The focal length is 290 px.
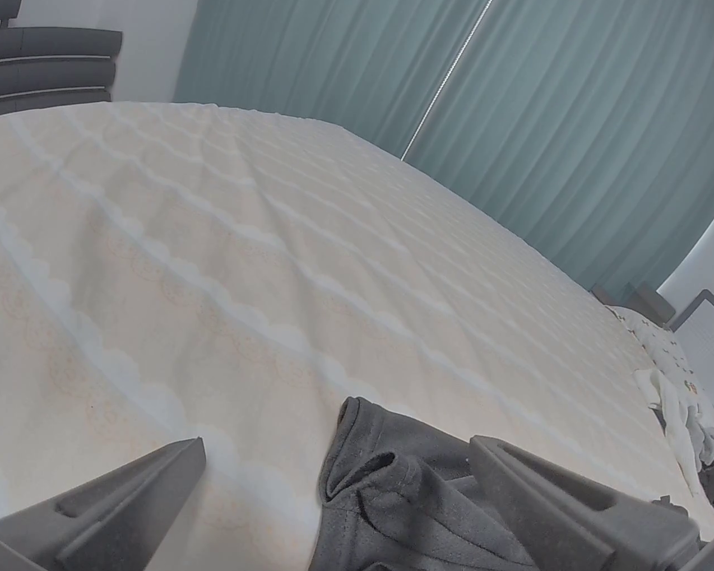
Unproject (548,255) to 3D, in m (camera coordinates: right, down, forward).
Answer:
(1.061, -0.175, 1.454)

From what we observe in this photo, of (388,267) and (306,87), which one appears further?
(306,87)

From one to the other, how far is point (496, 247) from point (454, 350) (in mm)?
529

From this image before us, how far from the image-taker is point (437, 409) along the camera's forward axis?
18.5 centimetres

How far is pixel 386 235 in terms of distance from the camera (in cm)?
37.7

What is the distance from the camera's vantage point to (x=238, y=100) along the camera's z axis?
153.3 cm

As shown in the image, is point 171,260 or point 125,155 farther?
point 125,155

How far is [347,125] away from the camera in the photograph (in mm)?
1456

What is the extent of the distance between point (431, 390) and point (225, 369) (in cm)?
13.9

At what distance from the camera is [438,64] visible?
47.43 inches

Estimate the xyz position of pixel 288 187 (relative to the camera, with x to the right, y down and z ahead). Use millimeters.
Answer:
(-85, -125, 354)

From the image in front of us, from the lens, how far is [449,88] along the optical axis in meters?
1.243

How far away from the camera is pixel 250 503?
9.3 cm

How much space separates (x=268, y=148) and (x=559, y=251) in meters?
1.594

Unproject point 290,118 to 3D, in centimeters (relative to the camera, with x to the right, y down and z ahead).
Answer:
(-20.1, -52.3, 82.3)

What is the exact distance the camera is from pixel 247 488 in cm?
9.7

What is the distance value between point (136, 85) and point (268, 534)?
7.310 ft

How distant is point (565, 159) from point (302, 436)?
1.689m

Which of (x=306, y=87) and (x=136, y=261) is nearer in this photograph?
(x=136, y=261)

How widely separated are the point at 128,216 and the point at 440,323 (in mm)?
282

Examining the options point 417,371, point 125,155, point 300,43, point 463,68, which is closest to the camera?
point 417,371

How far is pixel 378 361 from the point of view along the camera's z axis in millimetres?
193

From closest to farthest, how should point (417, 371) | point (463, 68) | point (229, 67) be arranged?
point (417, 371)
point (463, 68)
point (229, 67)
